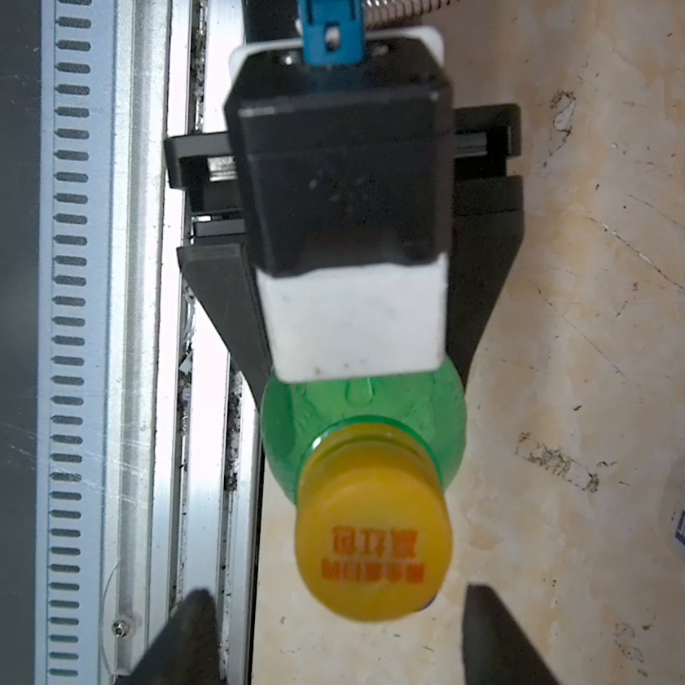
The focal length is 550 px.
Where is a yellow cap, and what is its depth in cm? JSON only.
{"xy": [375, 540], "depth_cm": 9.7}
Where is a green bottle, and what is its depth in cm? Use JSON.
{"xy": [365, 441], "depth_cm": 10.3}
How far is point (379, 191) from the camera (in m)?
0.076
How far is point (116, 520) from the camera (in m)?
0.336
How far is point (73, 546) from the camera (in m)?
0.337
